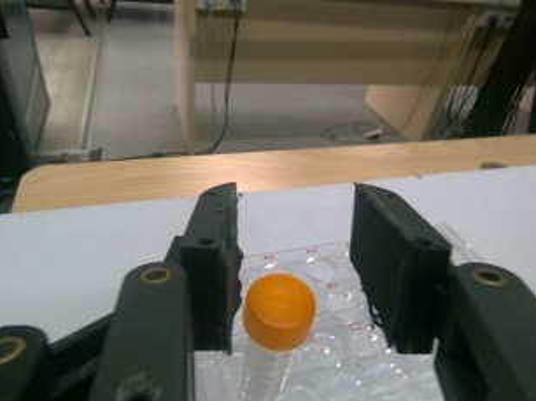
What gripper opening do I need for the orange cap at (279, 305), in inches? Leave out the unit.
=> 0.8
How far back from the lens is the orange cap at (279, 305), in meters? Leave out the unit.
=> 0.110
